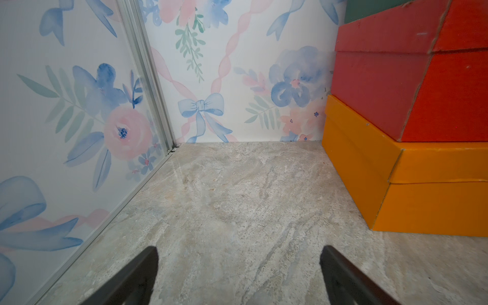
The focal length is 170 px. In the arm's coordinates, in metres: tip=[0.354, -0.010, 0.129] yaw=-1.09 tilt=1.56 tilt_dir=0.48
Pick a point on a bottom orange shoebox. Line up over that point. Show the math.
Bottom orange shoebox: pixel (417, 186)
Going straight down, the gripper lands: below the image
Gap right in the image ~ 0.190 m
Gap up in the image ~ 0.088 m
Image right, in the arm's axes = (cos(yaw), sin(yaw)) = (cos(-1.09), sin(-1.09)) = (0.462, -0.887)
Image up, in the arm's axes = (-sin(yaw), cos(yaw)) = (0.887, 0.462)
Move = gap right * image right + gap up * image up = 0.190 * (0.462, -0.887) + 0.088 * (0.887, 0.462) = (0.166, -0.128) m
Target = tip + move = (0.354, -0.010) + (0.166, -0.128) = (0.520, -0.138) m
Distance to move = sqrt(0.166**2 + (-0.128)**2) = 0.210 m
Lined up before moving (within 0.02 m)? 0.210 >= 0.02, so no
